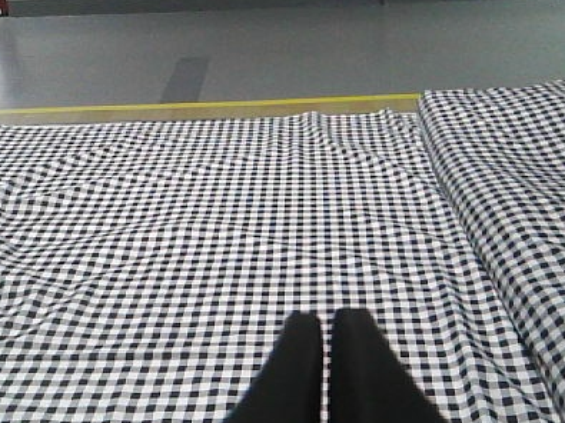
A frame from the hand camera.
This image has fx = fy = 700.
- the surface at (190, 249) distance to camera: 104 centimeters
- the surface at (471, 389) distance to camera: 75 centimeters
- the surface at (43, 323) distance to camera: 91 centimeters
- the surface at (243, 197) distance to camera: 117 centimeters
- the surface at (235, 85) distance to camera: 340 centimeters
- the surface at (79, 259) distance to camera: 104 centimeters
